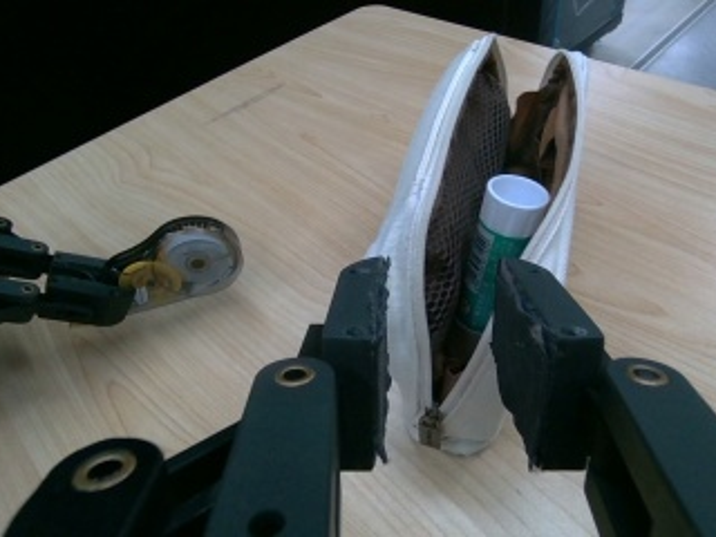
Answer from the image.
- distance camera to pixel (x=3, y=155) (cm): 72.6
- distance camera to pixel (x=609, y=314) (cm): 25.3
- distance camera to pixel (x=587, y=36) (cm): 159.0
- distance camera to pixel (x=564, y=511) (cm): 19.5
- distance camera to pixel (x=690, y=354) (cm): 23.0
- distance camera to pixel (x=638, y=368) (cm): 6.8
